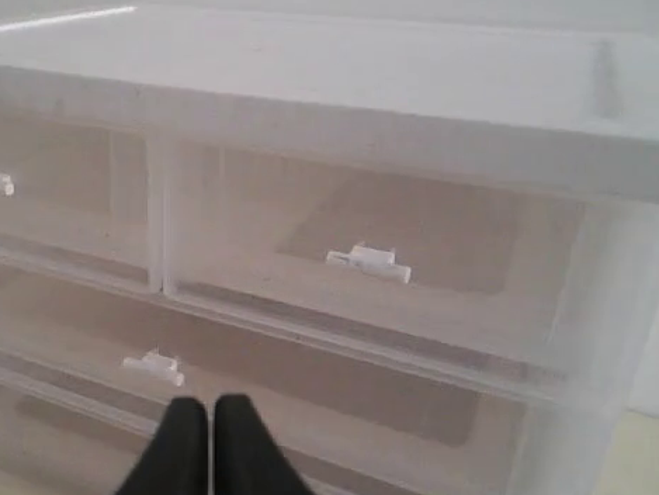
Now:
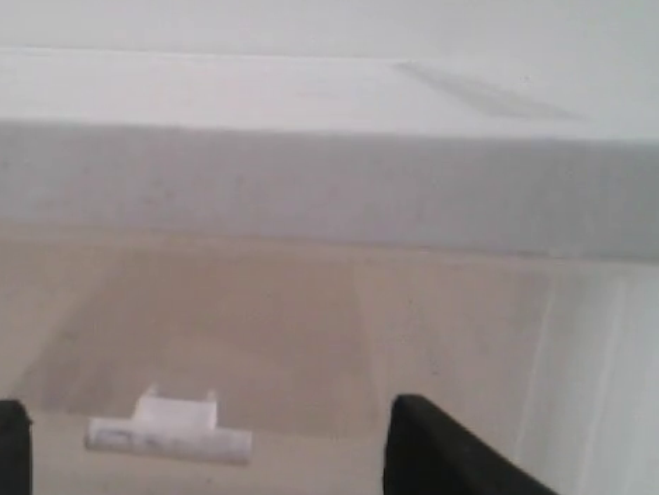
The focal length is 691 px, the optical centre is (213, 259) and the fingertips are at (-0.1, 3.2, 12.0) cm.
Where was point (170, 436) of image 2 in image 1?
[367, 262]
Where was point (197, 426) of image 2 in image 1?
[382, 261]
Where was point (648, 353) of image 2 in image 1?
[642, 250]
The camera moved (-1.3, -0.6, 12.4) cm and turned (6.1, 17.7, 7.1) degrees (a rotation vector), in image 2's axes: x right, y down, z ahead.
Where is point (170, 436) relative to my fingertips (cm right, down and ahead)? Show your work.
In image 1: (367, 262)
Lens distortion: small
With the camera's turn undone = (367, 262) rotated by (-6.1, -17.7, -7.1) degrees = (155, 330)
Disparity in y = 330 − 436 = -106 px
Pixels from centre = 330 − 259 = 71 px
Depth = (focal length × move down − pixels from centre × move ahead) ÷ disparity = (691 × (-0.6) − 71 × 12.4) ÷ (-106) = (-414.6 − 880.4) ÷ (-106) = -1295 ÷ (-106) = 12.2 cm
Right of the camera = (x − centre x) × depth ÷ focal length = (170 − 213) × 12.2 ÷ 691 = -0.8 cm
Down from the camera = (y − centre y) × depth ÷ focal length = (436 − 259) × 12.2 ÷ 691 = 3.1 cm
Offset = (right, down, depth) − fingertips = (-0.8, 3.1, 12.2) − (-0.1, 3.2, 12.0) = (-0.7, -0.1, 0.2) cm
Between the fingers? yes
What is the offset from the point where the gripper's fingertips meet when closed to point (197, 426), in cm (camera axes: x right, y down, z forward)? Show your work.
In image 1: (382, 261)
Lens distortion: small
With the camera's turn undone = (382, 261) rotated by (-6.1, -17.7, -7.1) degrees = (169, 327)
Disparity in y = 327 − 426 = -99 px
Pixels from centre = 327 − 259 = 68 px
Depth = (focal length × move down − pixels from centre × move ahead) ÷ disparity = (691 × (-0.6) − 68 × 12.4) ÷ (-99) = (-414.6 − 843.2) ÷ (-99) = -1257.8 ÷ (-99) = 12.7 cm
Right of the camera = (x − centre x) × depth ÷ focal length = (197 − 213) × 12.7 ÷ 691 = -0.3 cm
Down from the camera = (y − centre y) × depth ÷ focal length = (426 − 259) × 12.7 ÷ 691 = 3.1 cm
Offset = (right, down, depth) − fingertips = (-0.3, 3.1, 12.7) − (-0.1, 3.2, 12.0) = (-0.2, -0.1, 0.7) cm
Between the fingers? maybe
